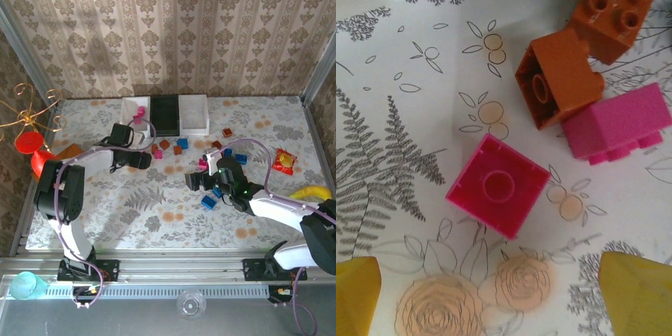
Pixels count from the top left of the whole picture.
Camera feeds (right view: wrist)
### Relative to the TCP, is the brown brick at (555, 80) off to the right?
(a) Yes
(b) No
(a)

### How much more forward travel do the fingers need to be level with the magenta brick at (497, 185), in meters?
0.027 meters

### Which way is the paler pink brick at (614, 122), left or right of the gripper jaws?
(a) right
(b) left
(a)

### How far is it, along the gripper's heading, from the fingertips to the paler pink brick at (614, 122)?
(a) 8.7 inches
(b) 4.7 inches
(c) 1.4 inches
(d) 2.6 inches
(c)

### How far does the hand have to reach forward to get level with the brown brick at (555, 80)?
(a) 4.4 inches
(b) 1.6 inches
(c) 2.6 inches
(b)

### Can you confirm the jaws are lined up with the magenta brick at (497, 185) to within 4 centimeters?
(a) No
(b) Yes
(b)

